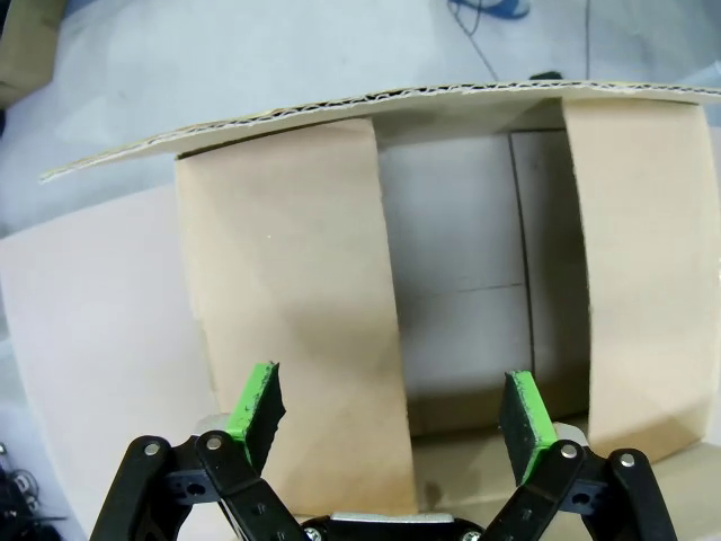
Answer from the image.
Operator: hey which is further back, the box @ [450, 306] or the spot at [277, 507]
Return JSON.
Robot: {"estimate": "box @ [450, 306]"}
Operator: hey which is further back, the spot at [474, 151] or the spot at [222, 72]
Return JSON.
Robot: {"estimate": "spot at [222, 72]"}
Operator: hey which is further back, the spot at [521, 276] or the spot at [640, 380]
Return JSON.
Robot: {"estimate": "spot at [521, 276]"}
